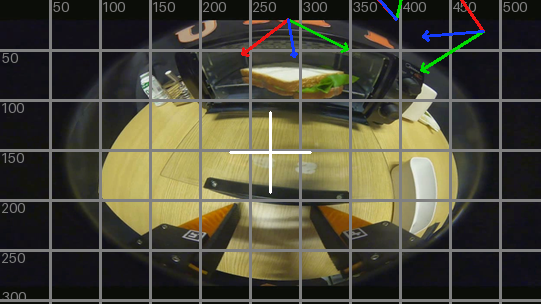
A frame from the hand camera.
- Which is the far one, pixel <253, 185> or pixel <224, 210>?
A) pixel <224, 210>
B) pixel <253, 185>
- B) pixel <253, 185>
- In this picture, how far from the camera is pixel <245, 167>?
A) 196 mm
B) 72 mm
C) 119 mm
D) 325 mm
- A) 196 mm
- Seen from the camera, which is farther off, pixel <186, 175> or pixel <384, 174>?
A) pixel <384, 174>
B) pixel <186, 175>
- B) pixel <186, 175>
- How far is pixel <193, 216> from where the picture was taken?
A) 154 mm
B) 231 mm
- A) 154 mm
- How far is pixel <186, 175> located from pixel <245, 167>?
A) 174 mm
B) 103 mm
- B) 103 mm
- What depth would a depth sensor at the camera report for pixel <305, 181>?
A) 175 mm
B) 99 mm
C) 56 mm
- A) 175 mm
